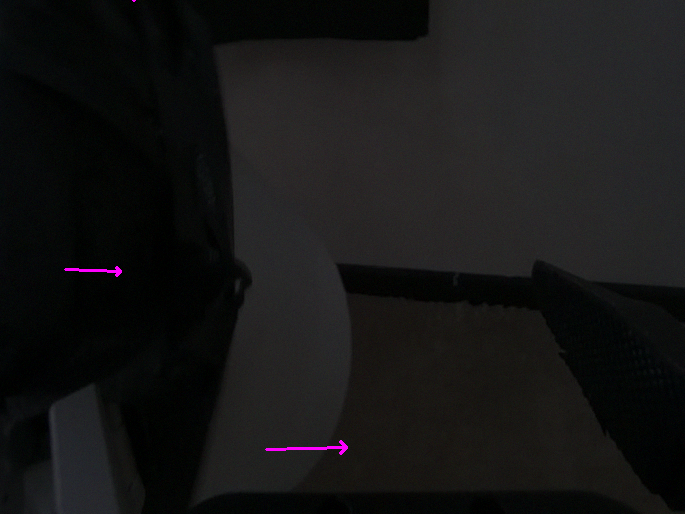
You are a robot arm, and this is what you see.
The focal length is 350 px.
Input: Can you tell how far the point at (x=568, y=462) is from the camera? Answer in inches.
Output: 17.3 inches
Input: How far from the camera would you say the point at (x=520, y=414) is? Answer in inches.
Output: 18.9 inches
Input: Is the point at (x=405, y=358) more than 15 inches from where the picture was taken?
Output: Yep
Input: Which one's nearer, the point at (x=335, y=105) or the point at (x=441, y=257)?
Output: The point at (x=335, y=105)
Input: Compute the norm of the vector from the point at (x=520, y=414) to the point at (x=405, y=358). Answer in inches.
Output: 6.8 inches
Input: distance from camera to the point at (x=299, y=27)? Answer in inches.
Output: 13.2 inches
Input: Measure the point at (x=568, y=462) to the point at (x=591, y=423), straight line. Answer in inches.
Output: 2.2 inches
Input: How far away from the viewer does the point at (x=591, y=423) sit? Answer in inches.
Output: 18.0 inches
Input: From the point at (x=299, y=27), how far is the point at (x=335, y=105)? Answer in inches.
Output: 3.9 inches
